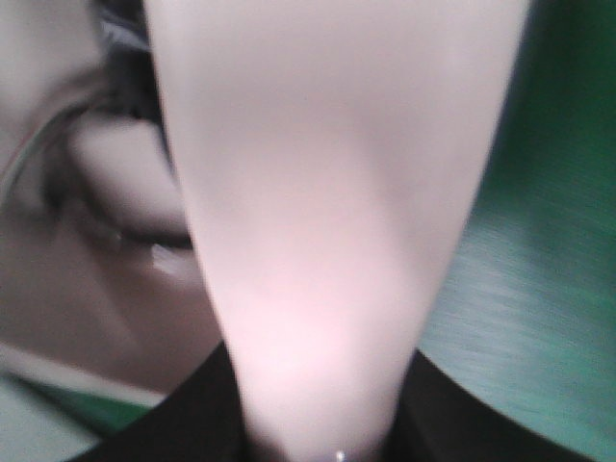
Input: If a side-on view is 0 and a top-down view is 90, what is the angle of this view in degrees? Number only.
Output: 60
